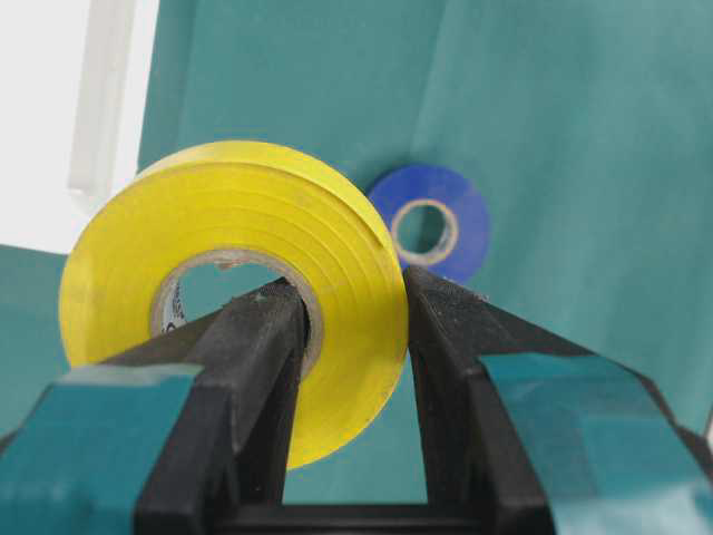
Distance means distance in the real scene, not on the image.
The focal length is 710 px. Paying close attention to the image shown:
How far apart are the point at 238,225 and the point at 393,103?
0.897 ft

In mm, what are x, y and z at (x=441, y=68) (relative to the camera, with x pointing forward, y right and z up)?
(397, 54, 109)

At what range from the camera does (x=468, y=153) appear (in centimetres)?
40.8

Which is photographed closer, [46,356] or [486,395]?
[486,395]

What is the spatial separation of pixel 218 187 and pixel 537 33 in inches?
12.37

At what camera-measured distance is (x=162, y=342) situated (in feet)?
0.362

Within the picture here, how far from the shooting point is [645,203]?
0.426m

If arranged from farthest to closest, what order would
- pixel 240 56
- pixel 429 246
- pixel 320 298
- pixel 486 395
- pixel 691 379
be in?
1. pixel 691 379
2. pixel 429 246
3. pixel 240 56
4. pixel 320 298
5. pixel 486 395

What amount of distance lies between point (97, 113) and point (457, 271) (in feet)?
0.709

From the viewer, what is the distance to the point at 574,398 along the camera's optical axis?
82 millimetres

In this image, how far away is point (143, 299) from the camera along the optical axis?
146 mm

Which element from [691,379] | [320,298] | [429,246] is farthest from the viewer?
[691,379]

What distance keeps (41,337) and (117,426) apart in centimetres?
35.6

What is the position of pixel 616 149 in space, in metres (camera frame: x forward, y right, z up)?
(0.417, 0.160, 0.066)

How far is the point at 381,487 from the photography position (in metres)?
0.444

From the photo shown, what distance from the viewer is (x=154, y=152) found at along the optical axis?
0.388 meters

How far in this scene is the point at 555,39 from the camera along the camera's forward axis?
1.315 ft

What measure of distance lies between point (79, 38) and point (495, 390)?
1.157 feet

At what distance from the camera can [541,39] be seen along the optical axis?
15.74 inches

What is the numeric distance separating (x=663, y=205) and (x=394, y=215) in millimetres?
168

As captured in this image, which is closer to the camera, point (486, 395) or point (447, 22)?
point (486, 395)

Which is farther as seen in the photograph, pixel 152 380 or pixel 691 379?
pixel 691 379

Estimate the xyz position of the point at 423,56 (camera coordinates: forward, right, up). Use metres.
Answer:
(0.394, 0.043, 0.115)
